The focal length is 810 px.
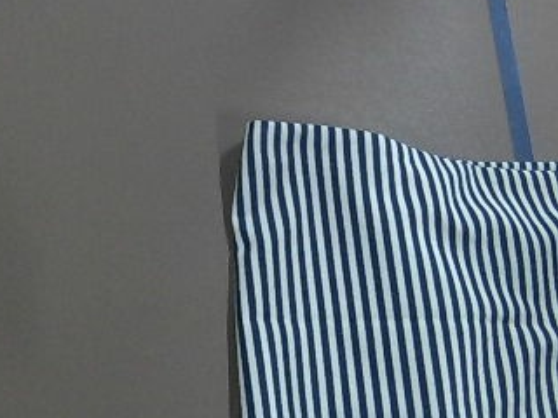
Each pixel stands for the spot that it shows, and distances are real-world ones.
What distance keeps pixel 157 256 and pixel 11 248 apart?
61mm

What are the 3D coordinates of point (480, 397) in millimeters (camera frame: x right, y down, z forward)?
(84, 79, 351)

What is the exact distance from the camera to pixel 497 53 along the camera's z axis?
0.417m

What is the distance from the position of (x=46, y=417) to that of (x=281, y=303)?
0.106m

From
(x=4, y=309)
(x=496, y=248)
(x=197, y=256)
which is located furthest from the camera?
(x=496, y=248)

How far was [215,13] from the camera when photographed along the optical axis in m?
0.384

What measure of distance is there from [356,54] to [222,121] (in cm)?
7.7

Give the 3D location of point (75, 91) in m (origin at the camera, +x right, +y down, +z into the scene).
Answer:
(-0.090, -0.053, 0.354)

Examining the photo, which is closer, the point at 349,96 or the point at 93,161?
the point at 93,161

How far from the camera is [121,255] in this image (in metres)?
0.336

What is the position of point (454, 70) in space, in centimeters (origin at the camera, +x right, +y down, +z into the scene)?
(8.5, -6.8, 40.7)

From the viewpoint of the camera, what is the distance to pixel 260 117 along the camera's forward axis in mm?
373

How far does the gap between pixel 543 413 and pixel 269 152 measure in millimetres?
161

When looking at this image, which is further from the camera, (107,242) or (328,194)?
(328,194)

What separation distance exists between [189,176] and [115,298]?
0.063 meters

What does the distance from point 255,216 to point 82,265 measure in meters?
0.077

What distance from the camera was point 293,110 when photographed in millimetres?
378

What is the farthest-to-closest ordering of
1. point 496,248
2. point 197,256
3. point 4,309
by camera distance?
1. point 496,248
2. point 197,256
3. point 4,309

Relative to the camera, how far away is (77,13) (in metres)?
0.367

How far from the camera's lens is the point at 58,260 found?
1.077 ft

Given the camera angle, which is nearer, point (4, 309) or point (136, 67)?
point (4, 309)

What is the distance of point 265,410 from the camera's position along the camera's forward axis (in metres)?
0.328

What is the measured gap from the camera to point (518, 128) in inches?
15.97
